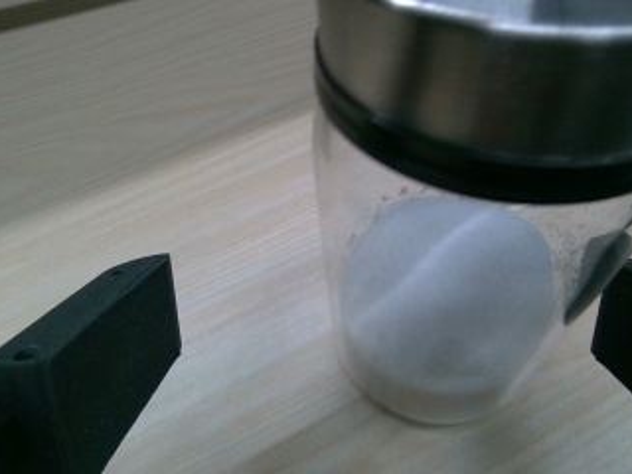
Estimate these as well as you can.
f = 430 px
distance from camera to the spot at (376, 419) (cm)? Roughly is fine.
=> It's 13 cm away.
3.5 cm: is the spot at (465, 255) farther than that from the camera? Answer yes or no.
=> Yes
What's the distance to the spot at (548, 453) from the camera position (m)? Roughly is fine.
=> 0.12 m.
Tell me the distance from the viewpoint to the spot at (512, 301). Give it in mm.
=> 77 mm or so.
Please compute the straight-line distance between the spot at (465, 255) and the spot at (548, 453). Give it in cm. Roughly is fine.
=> They're about 9 cm apart.
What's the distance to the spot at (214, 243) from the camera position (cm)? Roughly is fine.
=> Close to 18 cm.
